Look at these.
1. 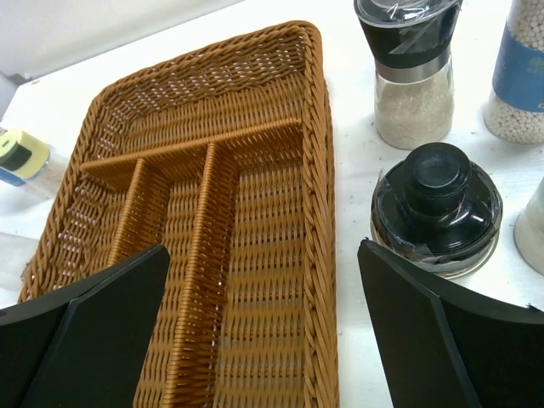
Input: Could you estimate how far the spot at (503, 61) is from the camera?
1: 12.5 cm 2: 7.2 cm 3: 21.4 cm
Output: 3
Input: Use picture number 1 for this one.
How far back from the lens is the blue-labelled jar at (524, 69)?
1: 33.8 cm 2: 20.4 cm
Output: 2
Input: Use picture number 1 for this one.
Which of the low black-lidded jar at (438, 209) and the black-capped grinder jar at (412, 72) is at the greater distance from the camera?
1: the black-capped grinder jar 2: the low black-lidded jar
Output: 1
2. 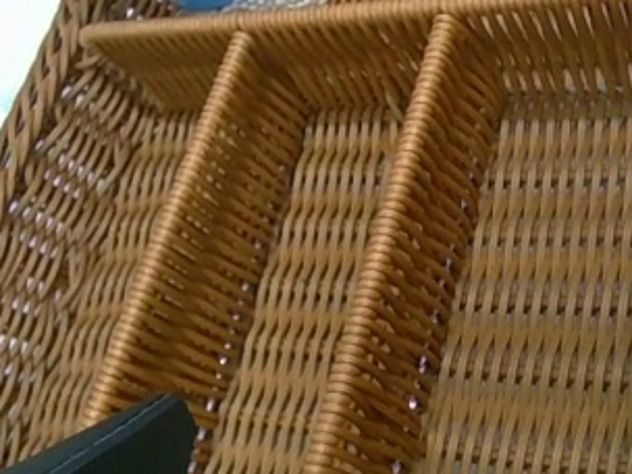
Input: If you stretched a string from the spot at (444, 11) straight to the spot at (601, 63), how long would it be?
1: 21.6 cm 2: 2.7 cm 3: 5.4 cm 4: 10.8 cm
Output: 3
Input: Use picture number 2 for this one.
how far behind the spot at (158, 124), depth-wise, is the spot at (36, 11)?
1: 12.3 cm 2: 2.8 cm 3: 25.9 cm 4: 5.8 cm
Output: 1
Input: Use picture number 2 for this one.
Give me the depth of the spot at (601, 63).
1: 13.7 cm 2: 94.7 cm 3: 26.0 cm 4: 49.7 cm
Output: 3
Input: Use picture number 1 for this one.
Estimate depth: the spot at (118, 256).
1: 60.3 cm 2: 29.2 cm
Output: 2
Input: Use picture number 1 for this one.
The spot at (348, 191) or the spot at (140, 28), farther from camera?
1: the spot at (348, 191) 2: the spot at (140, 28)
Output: 2
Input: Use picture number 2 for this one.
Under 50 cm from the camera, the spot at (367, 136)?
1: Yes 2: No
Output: 1
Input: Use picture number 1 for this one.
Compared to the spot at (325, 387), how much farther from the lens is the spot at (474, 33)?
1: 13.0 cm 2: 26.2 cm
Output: 1
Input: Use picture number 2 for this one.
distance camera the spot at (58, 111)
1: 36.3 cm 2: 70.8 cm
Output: 1
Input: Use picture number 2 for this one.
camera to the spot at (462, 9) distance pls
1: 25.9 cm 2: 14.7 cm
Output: 1
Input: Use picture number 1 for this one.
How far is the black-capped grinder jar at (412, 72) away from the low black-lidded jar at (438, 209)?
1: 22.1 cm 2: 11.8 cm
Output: 2
